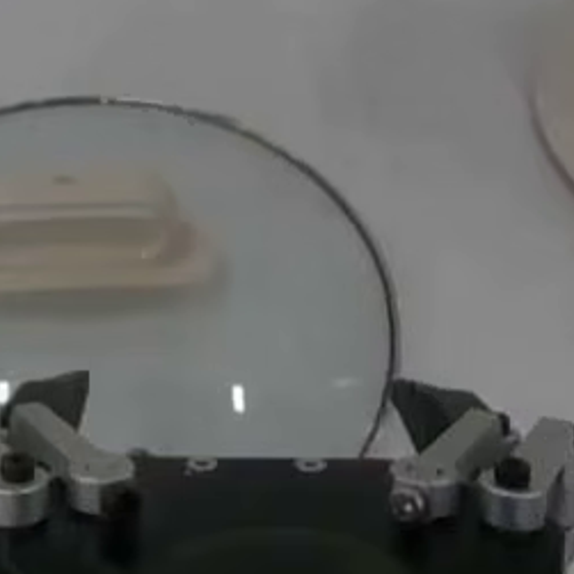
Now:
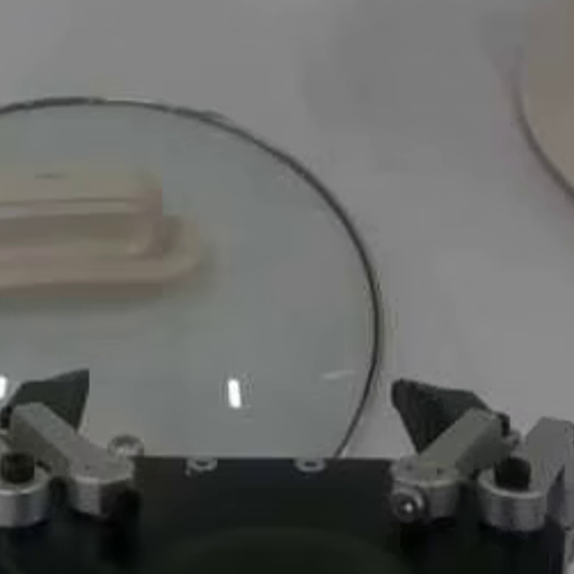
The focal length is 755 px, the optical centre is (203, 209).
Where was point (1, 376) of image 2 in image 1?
[4, 380]
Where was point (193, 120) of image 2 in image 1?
[203, 123]
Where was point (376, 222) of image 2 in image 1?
[389, 230]
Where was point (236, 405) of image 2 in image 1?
[240, 410]
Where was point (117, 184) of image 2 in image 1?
[130, 188]
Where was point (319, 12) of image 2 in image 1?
[330, 16]
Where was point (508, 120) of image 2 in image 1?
[523, 128]
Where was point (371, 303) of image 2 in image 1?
[385, 312]
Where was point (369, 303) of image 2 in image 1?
[383, 312]
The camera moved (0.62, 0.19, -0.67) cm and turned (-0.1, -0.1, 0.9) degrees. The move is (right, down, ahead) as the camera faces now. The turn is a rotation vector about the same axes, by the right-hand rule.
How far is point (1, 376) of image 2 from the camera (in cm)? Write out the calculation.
Match in image 1: (4, 380)
Lens distortion: small
Corrected for the turn = (4, 380) rotated by (0.1, 0.1, -0.9) degrees = (8, 382)
Shift in x = 8 - 1 = 7 px, too small to triangulate
Depth: about 31.5 cm
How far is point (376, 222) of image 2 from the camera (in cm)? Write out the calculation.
Match in image 1: (389, 230)
Lens distortion: small
Corrected for the turn = (389, 230) rotated by (0.1, 0.1, -0.9) degrees = (391, 226)
Shift in x = 391 - 376 = 15 px
Pixels from centre = 391 - 203 = 188 px
Depth = (focal length * move right - pixels from centre * move ahead) / shift = (755 * 0.62 - 188 * (-0.67)) / 15 = (468.1 - (-125.96)) / 15 = 594.06 / 15 = 39.6 cm
